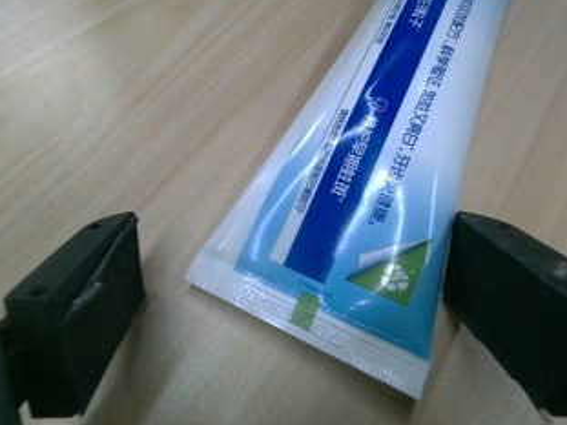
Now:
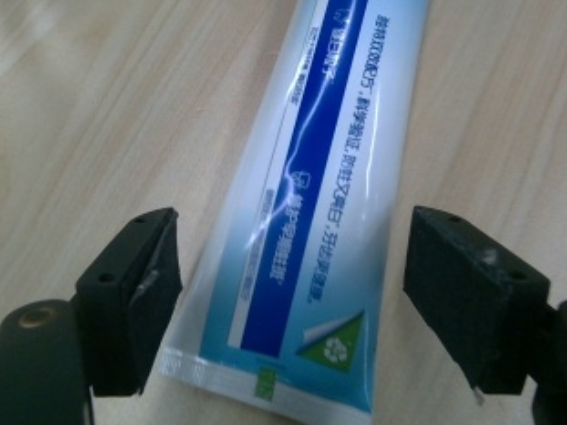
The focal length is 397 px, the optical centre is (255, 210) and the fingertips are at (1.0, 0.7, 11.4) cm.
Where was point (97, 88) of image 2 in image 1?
[181, 46]
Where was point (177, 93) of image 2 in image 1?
[258, 59]
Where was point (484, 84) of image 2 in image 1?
[557, 87]
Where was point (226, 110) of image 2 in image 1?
[304, 77]
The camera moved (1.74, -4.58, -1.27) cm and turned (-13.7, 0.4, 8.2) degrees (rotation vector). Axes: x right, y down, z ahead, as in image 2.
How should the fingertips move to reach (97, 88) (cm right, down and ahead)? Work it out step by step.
In image 1: (181, 46)
Lens distortion: small
Corrected for the turn = (181, 46) rotated by (13.7, -0.4, -8.2) degrees = (134, -65)
Parallax in y = -65 - 88 = -153 px
Pixels from centre = -65 - 210 = -275 px
Depth = (focal length * move down - pixels from centre * move ahead) / parallax = (397 * (-4.58) - (-275) * (-1.27)) / (-153) = (-1818.26 - 349.25) / (-153) = -2167.51 / (-153) = 14.2 cm
Right of the camera = (x - centre x) * depth / focal length = (97 - 255) * 14.2 / 397 = -5.7 cm
Down from the camera = (y - centre y) * depth / focal length = (88 - 210) * 14.2 / 397 = -4.4 cm
Offset = (right, down, depth) - fingertips = (-5.7, -4.4, 14.2) - (1.0, 0.7, 11.4) = (-6.7, -5.1, 2.8) cm
Would closing now pinch that exact spot? no
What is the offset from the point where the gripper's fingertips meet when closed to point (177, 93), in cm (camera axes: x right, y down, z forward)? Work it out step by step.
In image 1: (258, 59)
Lens distortion: small
Corrected for the turn = (258, 59) rotated by (13.7, -0.4, -8.2) degrees = (224, -61)
Parallax in y = -61 - 93 = -154 px
Pixels from centre = -61 - 210 = -271 px
Depth = (focal length * move down - pixels from centre * move ahead) / parallax = (397 * (-4.58) - (-271) * (-1.27)) / (-154) = (-1818.26 - 344.17) / (-154) = -2162.43 / (-154) = 14.0 cm
Right of the camera = (x - centre x) * depth / focal length = (177 - 255) * 14.0 / 397 = -2.8 cm
Down from the camera = (y - centre y) * depth / focal length = (93 - 210) * 14.0 / 397 = -4.1 cm
Offset = (right, down, depth) - fingertips = (-2.8, -4.1, 14.0) - (1.0, 0.7, 11.4) = (-3.8, -4.8, 2.6) cm
Would closing now pinch that exact spot? no
